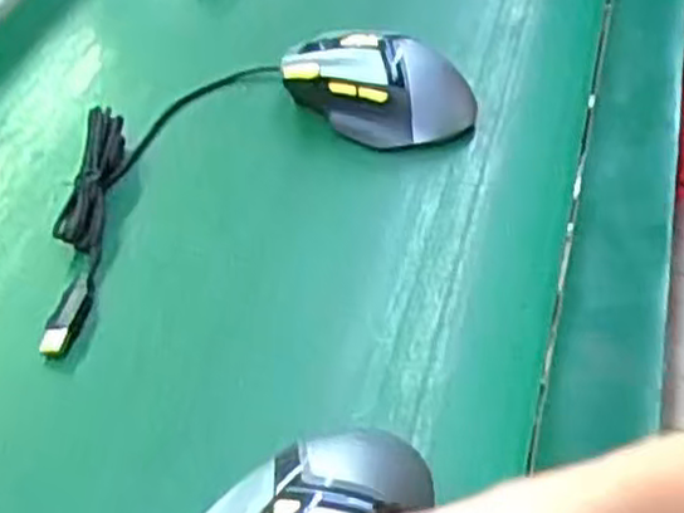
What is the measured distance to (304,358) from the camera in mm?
432

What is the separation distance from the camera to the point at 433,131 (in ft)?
1.755

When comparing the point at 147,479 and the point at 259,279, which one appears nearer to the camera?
the point at 147,479

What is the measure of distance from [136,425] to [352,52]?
244 mm

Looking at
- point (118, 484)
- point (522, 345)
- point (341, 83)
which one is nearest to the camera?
point (118, 484)

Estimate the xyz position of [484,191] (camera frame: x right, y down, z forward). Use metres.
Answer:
(0.079, -0.036, 0.513)

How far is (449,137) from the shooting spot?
537 millimetres

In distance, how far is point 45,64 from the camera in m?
0.586

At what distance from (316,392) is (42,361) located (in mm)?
129

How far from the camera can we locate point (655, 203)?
48.3 cm

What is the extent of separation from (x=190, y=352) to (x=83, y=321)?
0.181 ft

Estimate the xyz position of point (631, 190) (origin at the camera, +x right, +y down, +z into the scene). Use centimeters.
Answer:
(15.4, -3.5, 49.2)

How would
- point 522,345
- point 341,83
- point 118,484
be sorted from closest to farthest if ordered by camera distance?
point 118,484, point 522,345, point 341,83

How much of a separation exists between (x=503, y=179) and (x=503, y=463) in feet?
0.585

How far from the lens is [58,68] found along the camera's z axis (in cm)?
58.3

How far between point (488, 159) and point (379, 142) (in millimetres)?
64

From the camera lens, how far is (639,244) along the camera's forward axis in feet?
1.523

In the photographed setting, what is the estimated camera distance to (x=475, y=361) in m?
0.441

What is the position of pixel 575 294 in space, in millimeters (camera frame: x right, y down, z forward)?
(115, 19, 457)

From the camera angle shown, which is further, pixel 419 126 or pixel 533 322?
pixel 419 126

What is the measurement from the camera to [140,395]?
0.427 meters

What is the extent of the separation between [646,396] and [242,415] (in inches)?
7.18

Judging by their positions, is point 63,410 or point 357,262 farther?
point 357,262
